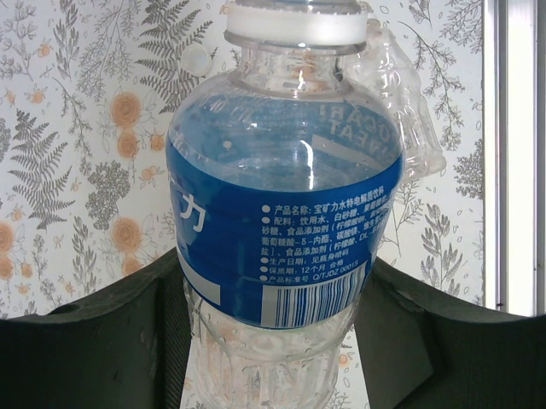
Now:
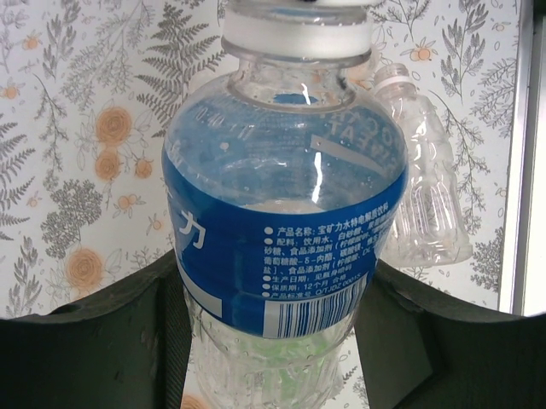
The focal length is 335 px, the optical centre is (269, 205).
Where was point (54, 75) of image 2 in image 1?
[68, 75]
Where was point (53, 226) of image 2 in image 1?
[94, 204]
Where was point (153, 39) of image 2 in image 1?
[144, 25]
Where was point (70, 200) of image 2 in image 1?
[103, 180]
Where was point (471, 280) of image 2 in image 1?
[456, 192]
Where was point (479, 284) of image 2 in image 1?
[464, 194]
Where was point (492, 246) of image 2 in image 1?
[473, 158]
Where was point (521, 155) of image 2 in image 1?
[494, 67]
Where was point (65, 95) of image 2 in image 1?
[81, 90]
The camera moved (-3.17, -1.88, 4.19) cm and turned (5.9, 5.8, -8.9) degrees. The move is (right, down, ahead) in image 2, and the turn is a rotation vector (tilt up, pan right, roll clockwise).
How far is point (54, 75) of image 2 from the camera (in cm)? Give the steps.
Match in image 1: (68, 75)
Lens distortion: small
Corrected for the turn = (68, 75) rotated by (-5.9, -5.8, 8.9) degrees = (49, 74)
Shift in x = 49 - 54 = -5 px, too small to triangulate
Estimated depth ≈ 35.3 cm
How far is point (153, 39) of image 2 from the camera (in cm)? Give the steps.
Match in image 1: (144, 25)
Lens distortion: small
Corrected for the turn = (144, 25) rotated by (-5.9, -5.8, 8.9) degrees = (138, 42)
Shift in x = 138 - 153 = -15 px
Pixels from centre = 138 - 269 = -131 px
Depth = (focal length × move right - pixels from centre × move ahead) / shift = (335 × (-3.17) - (-131) × 4.19) / (-15) = (-1061.95 - (-548.89)) / (-15) = -513.06 / (-15) = 34.2 cm
